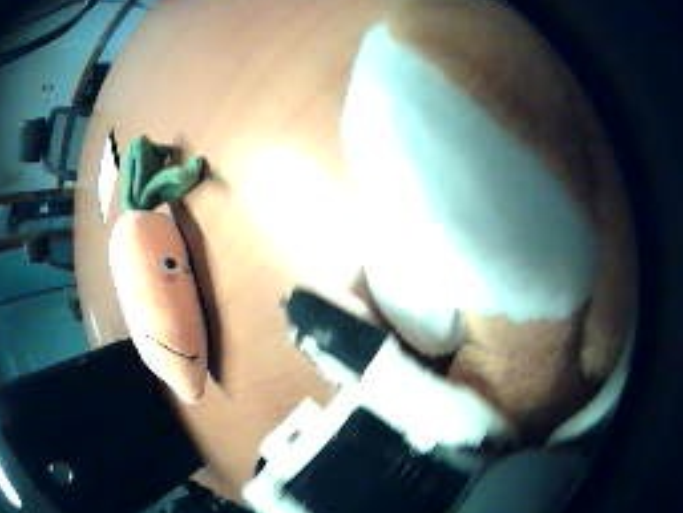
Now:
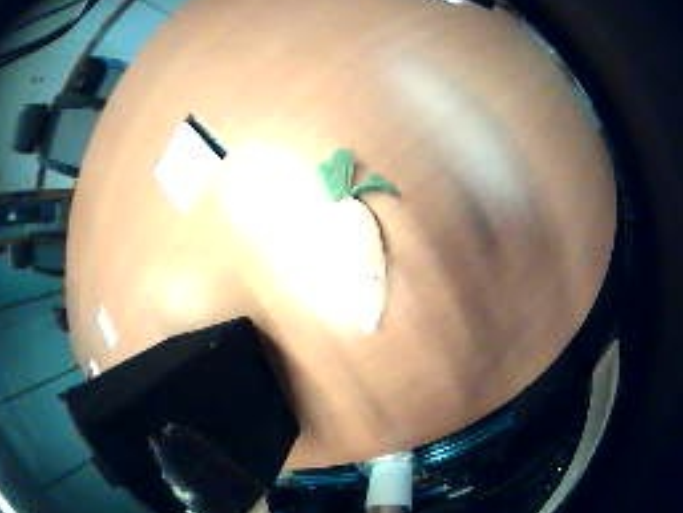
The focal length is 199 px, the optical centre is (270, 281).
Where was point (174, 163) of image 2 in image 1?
[103, 176]
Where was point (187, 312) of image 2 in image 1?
[117, 320]
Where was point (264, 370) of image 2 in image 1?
[149, 395]
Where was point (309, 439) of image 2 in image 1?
[213, 473]
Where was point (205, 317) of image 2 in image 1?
[124, 328]
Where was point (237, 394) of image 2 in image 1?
[106, 411]
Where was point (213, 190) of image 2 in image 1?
[114, 202]
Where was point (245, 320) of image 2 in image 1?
[130, 342]
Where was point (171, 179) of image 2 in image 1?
[102, 191]
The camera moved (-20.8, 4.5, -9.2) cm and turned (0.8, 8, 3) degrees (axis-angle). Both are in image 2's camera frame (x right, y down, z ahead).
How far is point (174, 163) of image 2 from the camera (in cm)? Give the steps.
Match in image 1: (103, 176)
Lens distortion: too large to triangulate
Depth ~ 35.4 cm
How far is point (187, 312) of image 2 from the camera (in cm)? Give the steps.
Match in image 1: (117, 320)
Lens distortion: too large to triangulate
Depth ~ 41.7 cm
